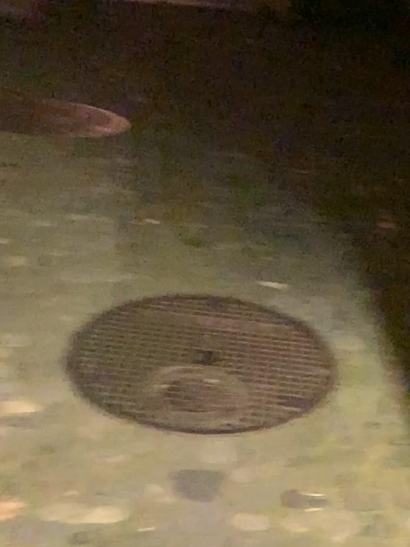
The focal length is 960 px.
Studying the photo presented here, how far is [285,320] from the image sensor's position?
2.76 meters

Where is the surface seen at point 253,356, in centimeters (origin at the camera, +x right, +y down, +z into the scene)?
(13, 22, 256)

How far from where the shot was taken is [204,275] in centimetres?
300

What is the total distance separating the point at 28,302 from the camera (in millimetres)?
2735

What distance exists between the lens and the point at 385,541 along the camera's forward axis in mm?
1895

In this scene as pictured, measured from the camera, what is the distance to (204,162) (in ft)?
13.3

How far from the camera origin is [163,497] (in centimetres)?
200

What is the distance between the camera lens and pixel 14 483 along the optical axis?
2.01m

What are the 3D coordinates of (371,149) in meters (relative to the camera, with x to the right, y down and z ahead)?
(0.80, -0.59, 4.52)

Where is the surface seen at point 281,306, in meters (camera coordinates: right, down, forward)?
(0.23, 0.10, 2.84)

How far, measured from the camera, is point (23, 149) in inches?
157

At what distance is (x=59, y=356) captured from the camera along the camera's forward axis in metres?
2.48
